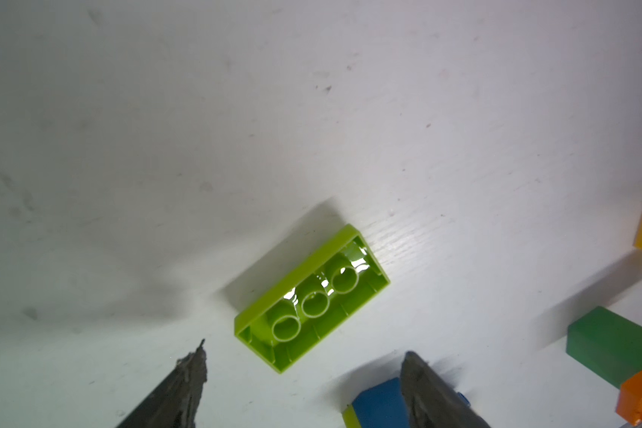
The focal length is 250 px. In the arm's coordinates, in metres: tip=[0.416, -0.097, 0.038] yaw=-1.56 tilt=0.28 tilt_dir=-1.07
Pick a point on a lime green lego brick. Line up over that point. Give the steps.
Lime green lego brick: at (312, 299)
Where the gripper would land: (292, 328)
Gap right in the image: about 0.009 m
Gap up in the image: about 0.010 m
Image right, in the arm's axes = (cos(yaw), sin(yaw)) = (cos(-1.56), sin(-1.56)) = (0.011, -1.000)
Image up, in the arm's axes = (-sin(yaw), cos(yaw)) = (1.000, 0.011)
Move = gap right * image right + gap up * image up = 0.009 * (0.011, -1.000) + 0.010 * (1.000, 0.011) = (0.010, -0.009) m
Target = tip + move = (0.416, -0.097) + (0.010, -0.009) = (0.426, -0.106) m
Distance to move = sqrt(0.010^2 + (-0.009)^2) = 0.013 m
Lined up to begin with (within 0.02 m)? 0.013 < 0.02, so yes
